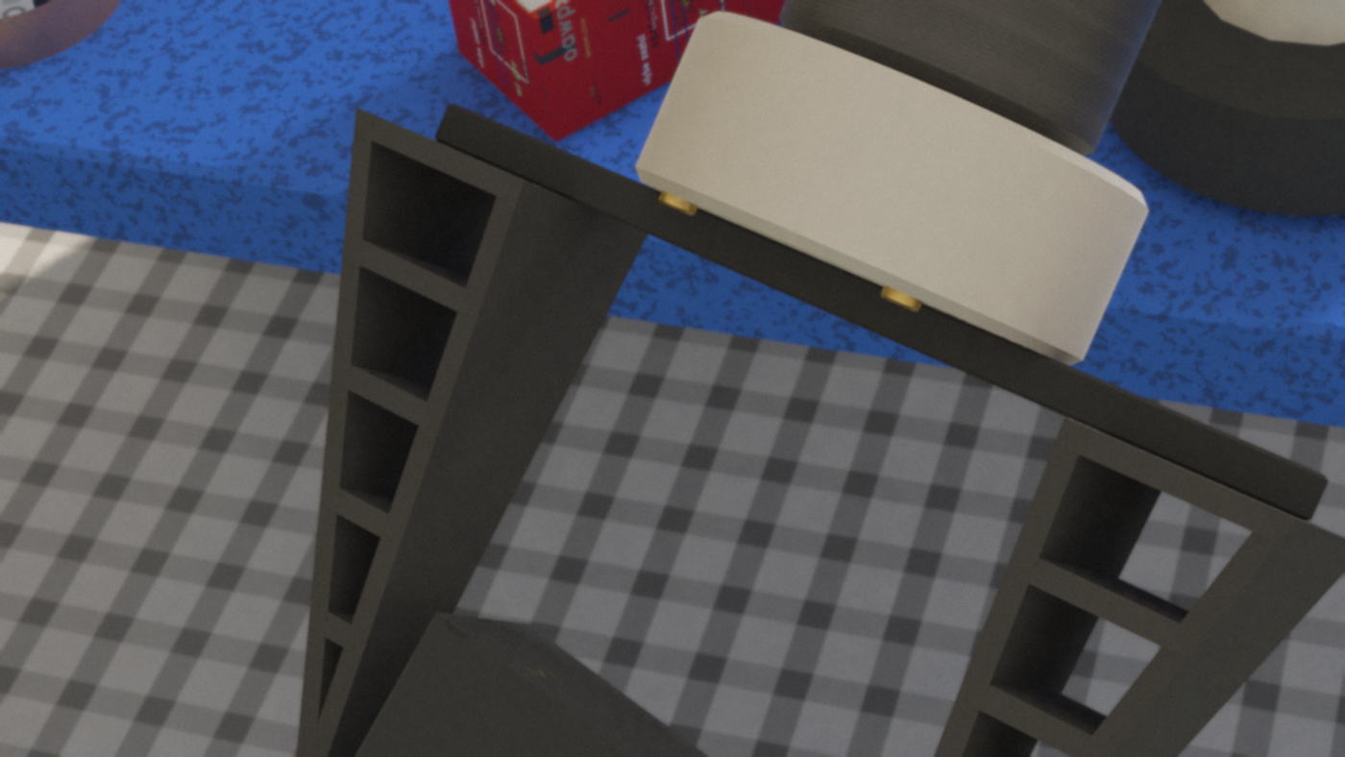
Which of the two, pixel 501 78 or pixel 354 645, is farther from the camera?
pixel 501 78

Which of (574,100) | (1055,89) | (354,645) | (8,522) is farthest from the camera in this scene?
(8,522)

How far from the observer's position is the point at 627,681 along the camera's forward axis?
1498 millimetres

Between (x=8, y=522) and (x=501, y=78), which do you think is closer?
(x=501, y=78)

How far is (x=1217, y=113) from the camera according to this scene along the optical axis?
536 mm

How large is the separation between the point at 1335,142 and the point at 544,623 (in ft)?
3.417

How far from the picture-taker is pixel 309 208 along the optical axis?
597mm

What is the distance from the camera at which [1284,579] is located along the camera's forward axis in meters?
0.307

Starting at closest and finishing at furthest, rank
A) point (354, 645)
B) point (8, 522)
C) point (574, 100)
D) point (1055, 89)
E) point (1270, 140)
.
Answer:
point (1055, 89), point (354, 645), point (1270, 140), point (574, 100), point (8, 522)

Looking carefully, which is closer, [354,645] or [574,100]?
[354,645]

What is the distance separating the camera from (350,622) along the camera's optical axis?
362 mm

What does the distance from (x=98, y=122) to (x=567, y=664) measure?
0.298 meters

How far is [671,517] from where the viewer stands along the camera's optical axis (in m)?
1.579

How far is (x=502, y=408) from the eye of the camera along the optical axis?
36.4cm

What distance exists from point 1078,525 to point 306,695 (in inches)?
4.50

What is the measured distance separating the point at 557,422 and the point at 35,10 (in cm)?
102.9

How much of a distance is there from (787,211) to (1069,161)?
35 millimetres

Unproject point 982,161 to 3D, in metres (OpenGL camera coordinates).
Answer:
(0.037, 0.026, -0.311)

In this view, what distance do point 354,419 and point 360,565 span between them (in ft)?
0.070

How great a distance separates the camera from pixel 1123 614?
0.303 m

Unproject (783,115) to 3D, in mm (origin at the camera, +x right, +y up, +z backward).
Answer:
(13, 32, -315)

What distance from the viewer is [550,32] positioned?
57.1 centimetres

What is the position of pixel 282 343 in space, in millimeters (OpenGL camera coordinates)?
(-257, 23, -1715)
